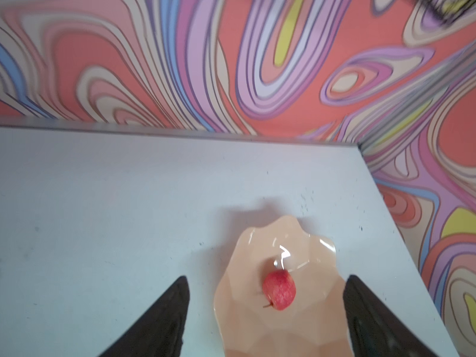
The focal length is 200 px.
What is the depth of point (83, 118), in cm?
38.6
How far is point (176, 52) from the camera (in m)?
0.34
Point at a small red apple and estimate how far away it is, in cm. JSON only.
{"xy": [278, 286], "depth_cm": 31.6}
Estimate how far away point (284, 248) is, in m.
0.39
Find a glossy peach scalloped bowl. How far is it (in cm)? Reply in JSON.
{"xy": [306, 330], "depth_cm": 34.6}
